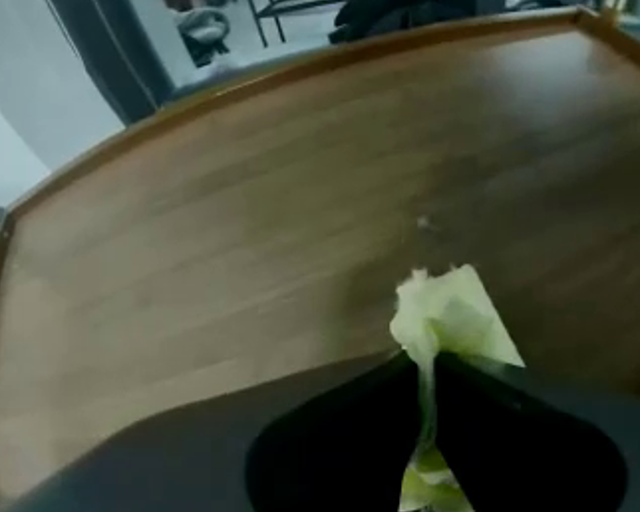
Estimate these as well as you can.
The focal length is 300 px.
(1) How much is the distance from the surface at [625, 112] to the surface at [579, 262]? No need to be exact.
Solution: It comes to 5 inches.
(2) In this picture, how far from the camera is the surface at [281, 102]? No need to be exact.
Solution: Close to 8 inches.
(3) Is the gap between the camera and the surface at [460, 195] smaller than 8.3 inches?
Solution: Yep.
(4) distance from camera to the surface at [579, 262]? No need to be exact.
Solution: Roughly 4 inches from the viewpoint.
(5) From where this photo was taken, how far away is the surface at [583, 211]? No need to be exact.
Solution: Somewhere near 4 inches.
